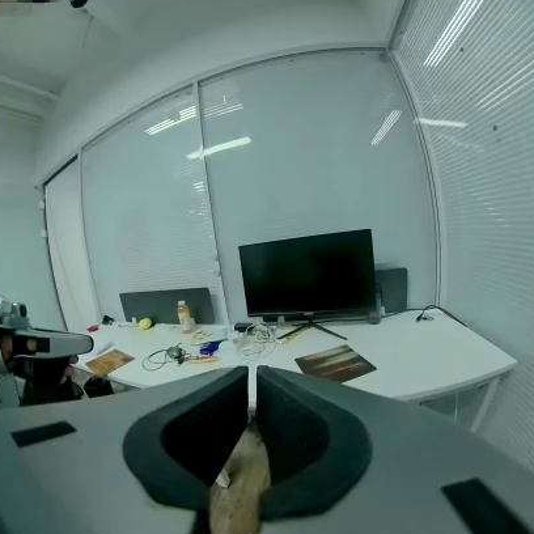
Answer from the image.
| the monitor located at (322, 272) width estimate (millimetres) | 347 |
